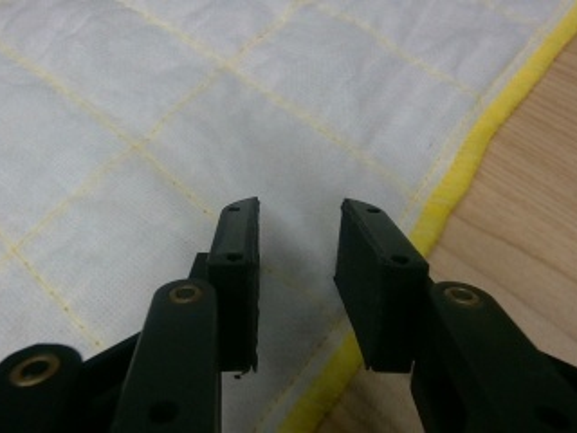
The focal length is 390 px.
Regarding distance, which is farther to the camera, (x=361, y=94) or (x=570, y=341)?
(x=361, y=94)

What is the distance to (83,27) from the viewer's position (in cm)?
14.8

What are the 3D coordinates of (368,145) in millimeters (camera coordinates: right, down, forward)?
(26, -24, 131)

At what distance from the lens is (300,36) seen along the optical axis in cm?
15.1

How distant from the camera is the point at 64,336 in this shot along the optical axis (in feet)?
0.330

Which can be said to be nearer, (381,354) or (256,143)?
(381,354)

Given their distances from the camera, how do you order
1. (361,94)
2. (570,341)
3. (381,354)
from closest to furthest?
1. (381,354)
2. (570,341)
3. (361,94)

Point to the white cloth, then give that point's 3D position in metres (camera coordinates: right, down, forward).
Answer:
(60, 136), at (-0.077, -0.027, 0.127)

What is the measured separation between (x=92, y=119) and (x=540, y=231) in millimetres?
147

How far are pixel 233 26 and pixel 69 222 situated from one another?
0.096 metres

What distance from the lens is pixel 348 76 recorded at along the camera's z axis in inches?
5.68

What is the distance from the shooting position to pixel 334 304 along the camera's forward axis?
0.358 feet

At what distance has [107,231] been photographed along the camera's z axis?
114 mm

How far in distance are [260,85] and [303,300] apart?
0.076 metres

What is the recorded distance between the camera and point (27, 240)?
0.364ft

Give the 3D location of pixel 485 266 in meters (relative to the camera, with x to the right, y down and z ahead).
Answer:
(0.057, 0.014, 0.117)

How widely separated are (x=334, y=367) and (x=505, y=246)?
0.206ft

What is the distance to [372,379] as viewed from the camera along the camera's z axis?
0.102 meters
